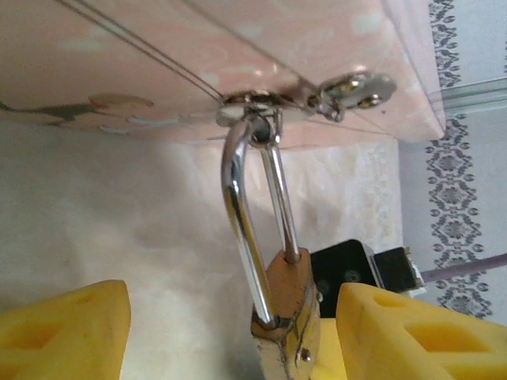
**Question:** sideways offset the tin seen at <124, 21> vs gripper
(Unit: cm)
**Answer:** 1.4 centimeters to the left.

